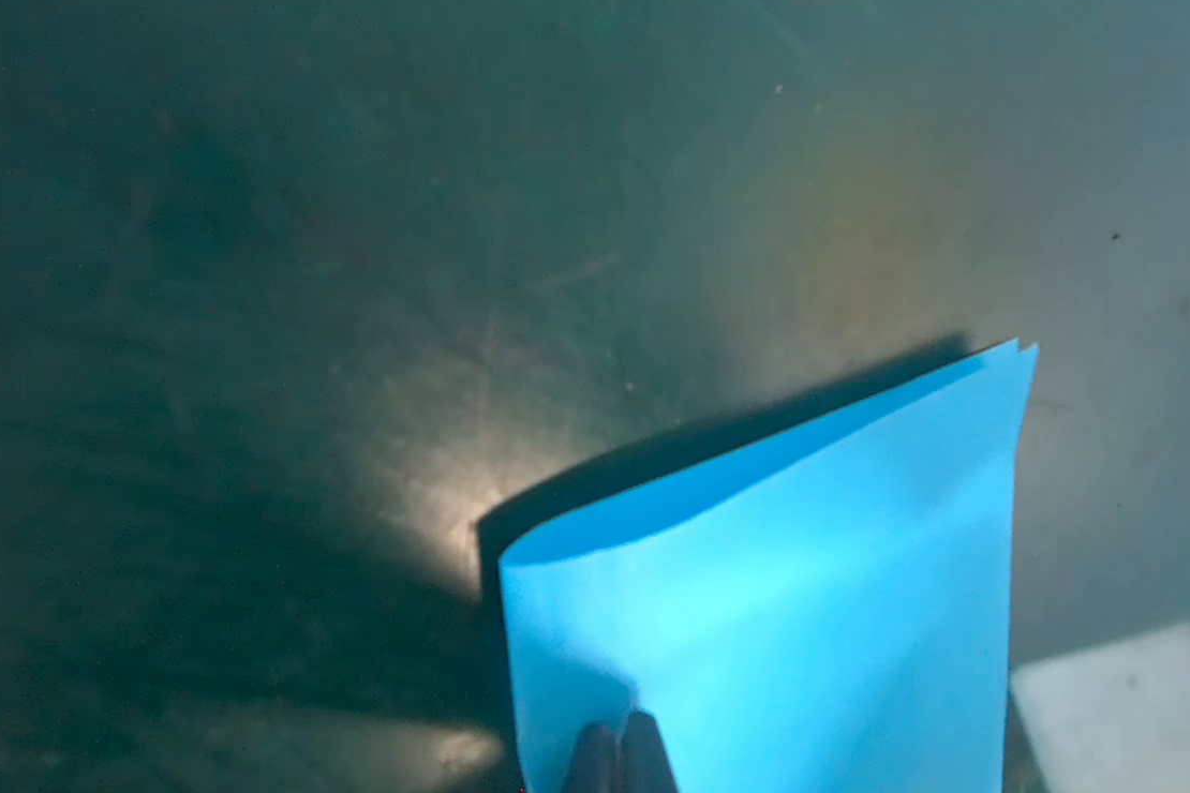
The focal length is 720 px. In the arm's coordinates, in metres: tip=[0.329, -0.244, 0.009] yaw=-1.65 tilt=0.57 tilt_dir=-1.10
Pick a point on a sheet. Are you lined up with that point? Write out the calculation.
Sheet: at (802, 631)
Going straight down, the gripper lands at: (604, 709)
Offset right in the image: about 0.030 m
Offset up in the image: about 0.003 m
Image right, in the arm's axes = (cos(yaw), sin(yaw)) = (cos(-1.65), sin(-1.65)) = (-0.079, -0.997)
Image up, in the arm's axes = (-sin(yaw), cos(yaw)) = (0.997, -0.079)
Move = offset right * image right + offset up * image up = 0.030 * (-0.079, -0.997) + 0.003 * (0.997, -0.079) = (0.001, -0.030) m
Goal = tip + move = (0.329, -0.244) + (0.001, -0.030) = (0.330, -0.274) m
Distance to move = sqrt(0.001^2 + (-0.030)^2) = 0.030 m
Lined up (within 0.02 m)? 0.030 >= 0.02, so no
